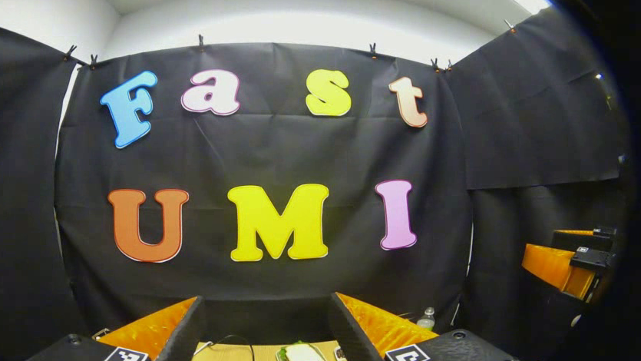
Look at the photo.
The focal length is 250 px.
Using depth, how far is the sandwich plate at (302, 356) from the spot at (308, 276)?

From the sandwich plate at (302, 356) to the spot at (308, 276) it is 32.6 centimeters.

Which one is more distant from the lens: the sandwich plate at (302, 356) or the spot at (391, 108)?

Measured from the camera, the farther of the sandwich plate at (302, 356) and the spot at (391, 108) is the spot at (391, 108).

how far is the spot at (432, 177) from the spot at (268, 302) in real life

distance from the spot at (268, 302) to the spot at (432, 177) is roughly 80.6 centimeters

Could you work out the distance between the spot at (161, 210) and the spot at (417, 167)?

Measured in 3D, the distance from the spot at (161, 210) to the spot at (417, 167) is 95.8 centimeters.

Let me know whether the spot at (308, 276) is farther from the camera than 60 centimeters. (yes/no)

Yes

